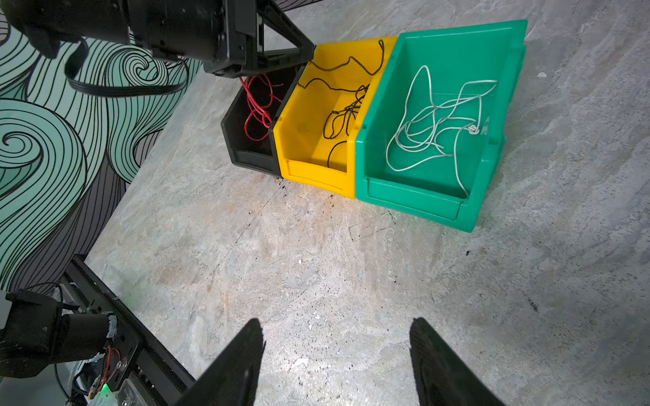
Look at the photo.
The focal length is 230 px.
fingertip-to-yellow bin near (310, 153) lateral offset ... Left: 3.3cm
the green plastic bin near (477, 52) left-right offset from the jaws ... Right: 14.9cm
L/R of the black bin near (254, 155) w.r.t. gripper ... Left
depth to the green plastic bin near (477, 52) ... 23.3cm
